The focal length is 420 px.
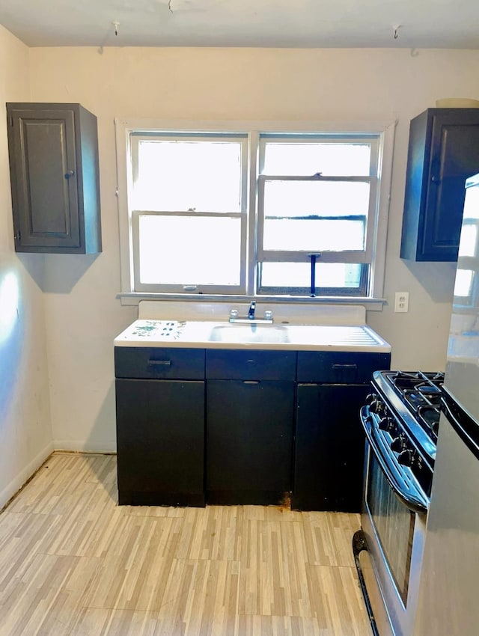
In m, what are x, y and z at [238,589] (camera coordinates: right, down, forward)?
(0.00, 1.10, 1.71)

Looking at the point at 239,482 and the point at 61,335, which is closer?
the point at 239,482

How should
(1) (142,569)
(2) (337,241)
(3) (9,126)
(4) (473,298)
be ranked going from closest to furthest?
1. (4) (473,298)
2. (1) (142,569)
3. (3) (9,126)
4. (2) (337,241)

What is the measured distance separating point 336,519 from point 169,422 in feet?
3.18

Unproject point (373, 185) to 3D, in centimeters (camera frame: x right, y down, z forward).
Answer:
(76, -75, 241)

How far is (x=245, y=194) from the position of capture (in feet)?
8.07

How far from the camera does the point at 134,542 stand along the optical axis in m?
1.96

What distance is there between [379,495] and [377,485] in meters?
0.05

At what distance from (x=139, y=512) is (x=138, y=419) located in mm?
497

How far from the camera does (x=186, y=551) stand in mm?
1907

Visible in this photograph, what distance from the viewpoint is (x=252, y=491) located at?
7.16ft

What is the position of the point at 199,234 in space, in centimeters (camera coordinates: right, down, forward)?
(-24, -50, 255)

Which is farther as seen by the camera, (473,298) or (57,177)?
(57,177)

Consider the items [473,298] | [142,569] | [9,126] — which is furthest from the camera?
[9,126]

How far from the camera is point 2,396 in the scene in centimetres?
219

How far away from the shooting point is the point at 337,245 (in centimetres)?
251

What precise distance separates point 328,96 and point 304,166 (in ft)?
1.24

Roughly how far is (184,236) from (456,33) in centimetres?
173

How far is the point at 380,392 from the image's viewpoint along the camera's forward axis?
159 centimetres

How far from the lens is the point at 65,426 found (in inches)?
107

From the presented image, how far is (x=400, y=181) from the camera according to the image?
2.38m

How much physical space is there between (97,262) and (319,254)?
51.6 inches

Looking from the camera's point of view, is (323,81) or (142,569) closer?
(142,569)
